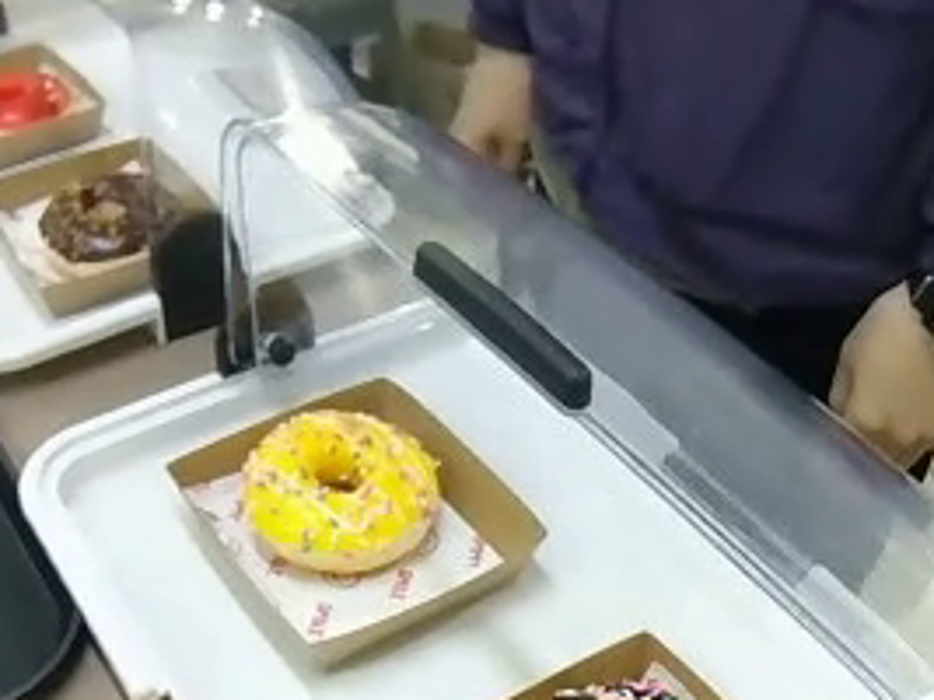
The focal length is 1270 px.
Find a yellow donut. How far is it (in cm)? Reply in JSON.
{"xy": [337, 491], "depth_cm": 59.0}
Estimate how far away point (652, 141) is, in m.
0.77
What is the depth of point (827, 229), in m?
0.73
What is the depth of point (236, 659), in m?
0.56
